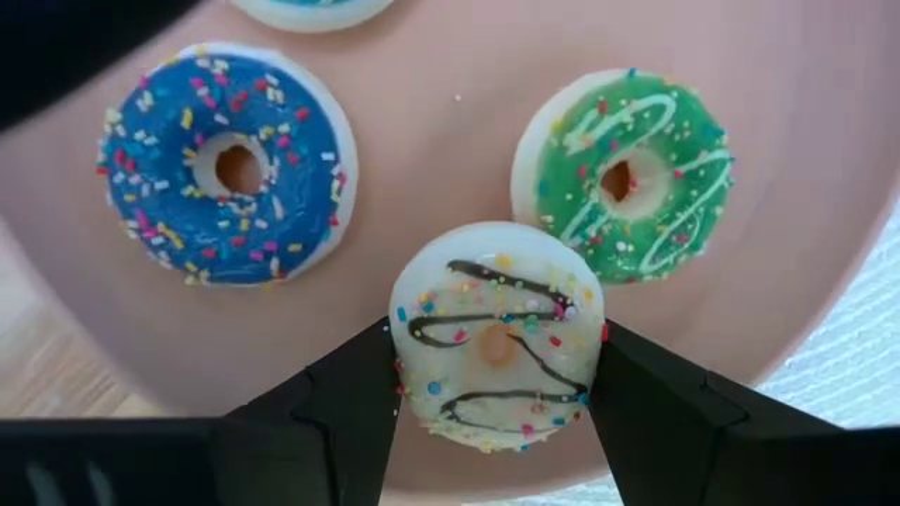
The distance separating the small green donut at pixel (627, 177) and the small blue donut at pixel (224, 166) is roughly 3.5 inches.
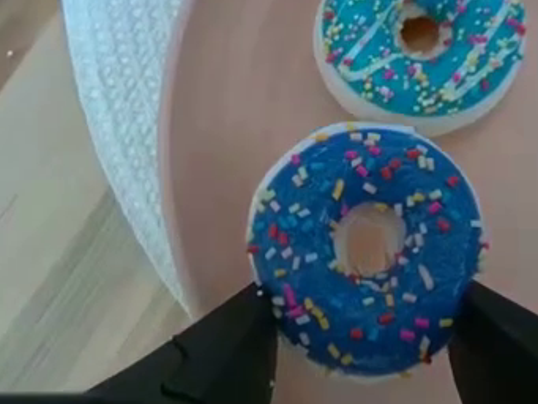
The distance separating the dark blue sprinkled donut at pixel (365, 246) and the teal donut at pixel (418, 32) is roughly 2.2 inches.
